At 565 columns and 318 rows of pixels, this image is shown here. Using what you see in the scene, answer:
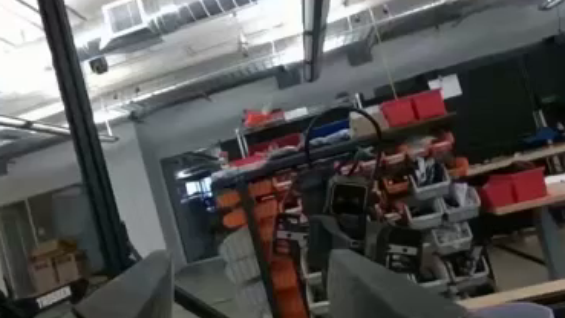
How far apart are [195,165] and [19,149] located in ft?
5.82

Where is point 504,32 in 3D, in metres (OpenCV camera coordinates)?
(2.000, -1.150, 4.993)

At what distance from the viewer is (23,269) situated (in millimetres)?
4415

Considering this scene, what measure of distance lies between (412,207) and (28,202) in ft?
12.45

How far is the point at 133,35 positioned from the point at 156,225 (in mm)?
1930

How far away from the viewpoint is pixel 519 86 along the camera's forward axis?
4.78m

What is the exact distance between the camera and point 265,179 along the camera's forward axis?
9.143ft

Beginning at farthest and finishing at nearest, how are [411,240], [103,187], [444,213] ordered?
[444,213], [103,187], [411,240]

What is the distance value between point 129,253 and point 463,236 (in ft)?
5.91

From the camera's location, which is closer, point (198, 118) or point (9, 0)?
point (9, 0)

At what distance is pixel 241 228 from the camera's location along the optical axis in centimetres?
282.2

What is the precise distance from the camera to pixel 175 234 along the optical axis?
15.533 feet

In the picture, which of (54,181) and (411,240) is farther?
(54,181)

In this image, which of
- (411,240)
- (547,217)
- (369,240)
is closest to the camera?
(369,240)

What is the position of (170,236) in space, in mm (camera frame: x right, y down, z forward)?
(-1097, 757, 4723)

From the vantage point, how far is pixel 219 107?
16.109ft

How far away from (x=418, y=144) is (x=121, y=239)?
1.80 meters

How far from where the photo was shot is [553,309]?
740 millimetres

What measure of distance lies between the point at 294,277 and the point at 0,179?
342.1cm

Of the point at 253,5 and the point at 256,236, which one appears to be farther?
the point at 253,5

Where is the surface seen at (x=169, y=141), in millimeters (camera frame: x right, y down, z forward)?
(-1128, -173, 4822)

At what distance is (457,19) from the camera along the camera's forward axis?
16.340ft

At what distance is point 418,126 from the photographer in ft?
7.71
